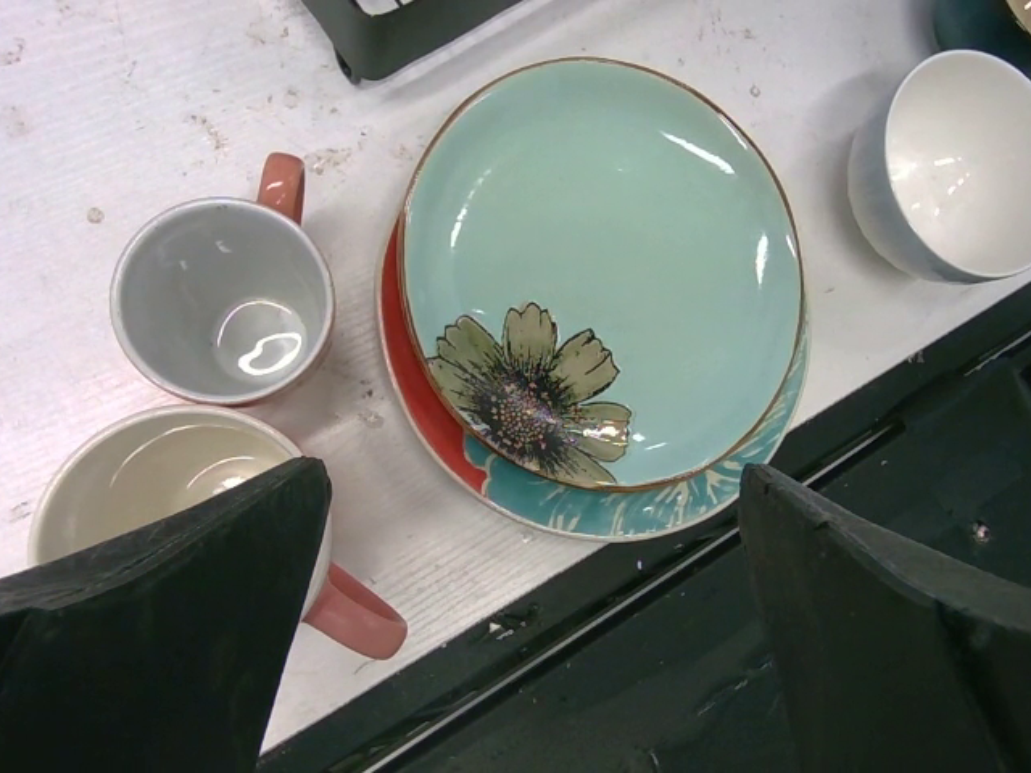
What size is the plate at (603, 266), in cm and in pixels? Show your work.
True size ~ 19.7 cm
Edges: (586, 60), (616, 489)
Size in the image = sqrt((616 - 586)**2 + (489 - 60)**2) = 430 px
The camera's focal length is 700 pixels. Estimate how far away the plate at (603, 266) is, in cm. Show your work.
Distance = focal length * true size / size in the image = 700 * 19.7 / 430 = 32.1 cm
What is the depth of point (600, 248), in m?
0.34
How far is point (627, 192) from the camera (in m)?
0.34
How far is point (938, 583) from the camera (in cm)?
8.2
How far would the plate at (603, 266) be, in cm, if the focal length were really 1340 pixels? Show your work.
Distance = focal length * true size / size in the image = 1340 * 19.7 / 430 = 61.4 cm
